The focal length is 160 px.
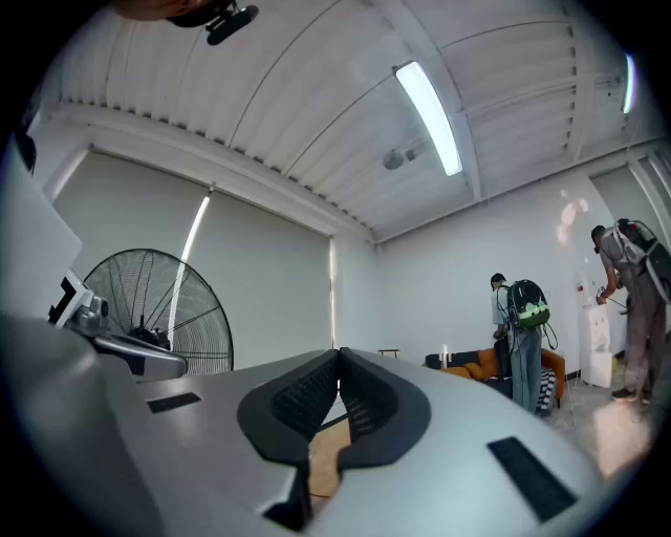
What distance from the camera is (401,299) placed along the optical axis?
9.107ft

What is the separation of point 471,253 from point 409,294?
4.098 feet

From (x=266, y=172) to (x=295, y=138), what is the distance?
21.35 inches

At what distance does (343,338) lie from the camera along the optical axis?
6.775 feet

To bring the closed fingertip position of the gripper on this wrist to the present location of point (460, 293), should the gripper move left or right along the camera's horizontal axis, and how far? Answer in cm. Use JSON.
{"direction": "right", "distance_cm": 194.1}

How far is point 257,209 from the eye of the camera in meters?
1.861

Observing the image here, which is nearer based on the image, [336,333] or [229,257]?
[229,257]

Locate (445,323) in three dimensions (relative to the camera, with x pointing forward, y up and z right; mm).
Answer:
(2166, -846, 1715)

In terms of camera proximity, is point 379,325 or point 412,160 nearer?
point 412,160

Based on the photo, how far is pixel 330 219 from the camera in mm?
2462

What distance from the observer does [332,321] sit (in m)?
2.259

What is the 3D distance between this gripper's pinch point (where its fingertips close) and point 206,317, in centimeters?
68.0

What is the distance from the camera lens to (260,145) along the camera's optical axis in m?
1.426

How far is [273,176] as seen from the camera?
1752 millimetres

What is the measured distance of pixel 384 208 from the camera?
100.95 inches

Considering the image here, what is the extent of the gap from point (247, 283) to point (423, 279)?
8.717 feet

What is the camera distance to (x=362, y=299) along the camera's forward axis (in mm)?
2527

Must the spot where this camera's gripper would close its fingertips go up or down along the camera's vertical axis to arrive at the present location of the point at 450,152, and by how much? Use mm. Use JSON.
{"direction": "up", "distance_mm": 1205}

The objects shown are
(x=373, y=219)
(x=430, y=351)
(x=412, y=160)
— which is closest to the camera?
(x=412, y=160)

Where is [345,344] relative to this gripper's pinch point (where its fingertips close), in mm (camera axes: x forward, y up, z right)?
(1912, -946, 127)

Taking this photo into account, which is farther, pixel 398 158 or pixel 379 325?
pixel 379 325

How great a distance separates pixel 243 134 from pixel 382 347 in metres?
3.607

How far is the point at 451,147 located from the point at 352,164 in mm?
1131

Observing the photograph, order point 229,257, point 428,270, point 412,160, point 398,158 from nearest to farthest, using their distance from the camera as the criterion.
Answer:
1. point 398,158
2. point 229,257
3. point 412,160
4. point 428,270

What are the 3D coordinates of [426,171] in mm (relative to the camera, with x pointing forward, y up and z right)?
(1820, 1360, 1236)

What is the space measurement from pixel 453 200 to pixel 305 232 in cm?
253.5

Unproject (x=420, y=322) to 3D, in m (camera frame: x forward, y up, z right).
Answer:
(2.438, -0.887, 1.426)
